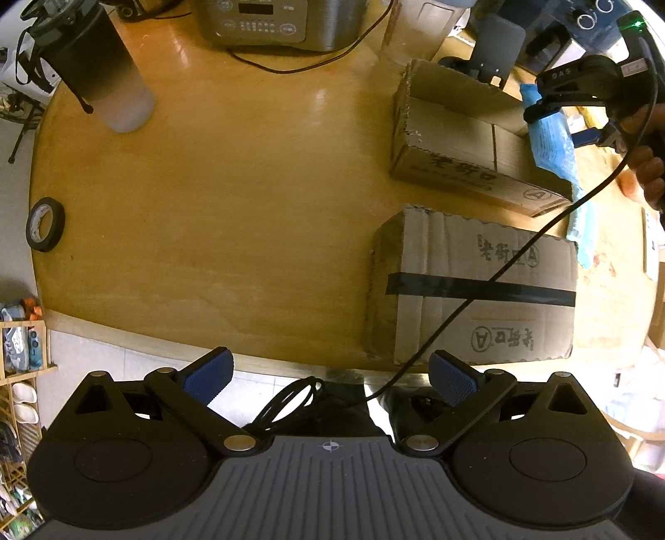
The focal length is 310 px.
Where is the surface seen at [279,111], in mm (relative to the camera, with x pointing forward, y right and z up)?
(314, -60, 197)

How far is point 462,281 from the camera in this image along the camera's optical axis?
23.7cm

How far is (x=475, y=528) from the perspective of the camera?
1.37 inches

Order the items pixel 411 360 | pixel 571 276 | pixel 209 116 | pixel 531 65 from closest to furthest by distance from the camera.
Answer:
pixel 411 360
pixel 571 276
pixel 209 116
pixel 531 65

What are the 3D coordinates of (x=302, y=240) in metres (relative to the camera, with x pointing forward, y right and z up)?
(0.308, -0.030, 0.042)

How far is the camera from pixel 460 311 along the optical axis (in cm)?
23.5

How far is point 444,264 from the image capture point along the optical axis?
23.6 cm

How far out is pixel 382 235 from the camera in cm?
28.5

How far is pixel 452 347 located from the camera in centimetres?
23.3

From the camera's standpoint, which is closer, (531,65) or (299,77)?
(299,77)

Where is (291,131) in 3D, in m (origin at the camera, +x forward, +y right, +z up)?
(0.314, -0.046, 0.168)

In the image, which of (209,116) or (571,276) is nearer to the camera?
(571,276)

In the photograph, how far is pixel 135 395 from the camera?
77 mm

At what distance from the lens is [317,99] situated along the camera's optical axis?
1.050 ft

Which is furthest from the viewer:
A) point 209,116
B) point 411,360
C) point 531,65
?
point 531,65

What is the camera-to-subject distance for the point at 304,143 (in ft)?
1.032

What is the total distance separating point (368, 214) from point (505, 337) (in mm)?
183

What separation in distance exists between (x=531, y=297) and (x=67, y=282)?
507 millimetres

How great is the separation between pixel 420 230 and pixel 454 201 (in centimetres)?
13.1

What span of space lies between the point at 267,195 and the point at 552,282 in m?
0.306

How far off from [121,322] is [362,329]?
262mm

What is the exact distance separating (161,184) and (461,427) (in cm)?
34.9
